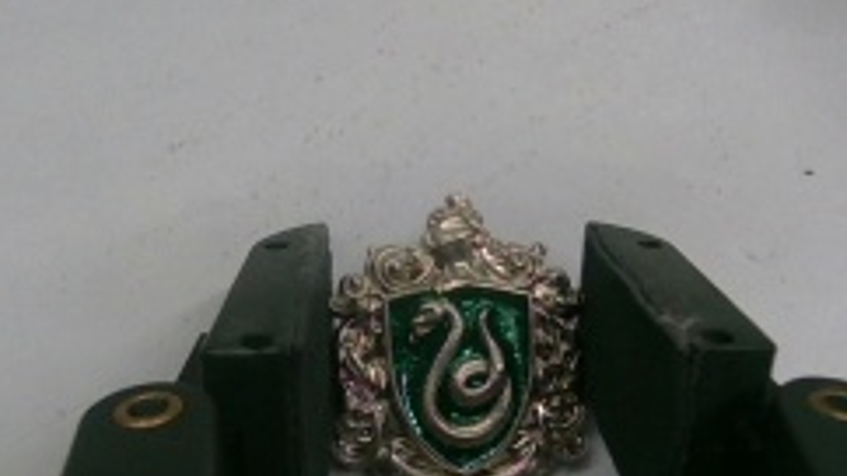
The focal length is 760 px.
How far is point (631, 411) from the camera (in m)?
0.081
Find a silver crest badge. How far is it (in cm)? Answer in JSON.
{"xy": [456, 313], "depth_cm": 9.1}
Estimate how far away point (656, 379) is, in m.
0.075
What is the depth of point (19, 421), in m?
0.102
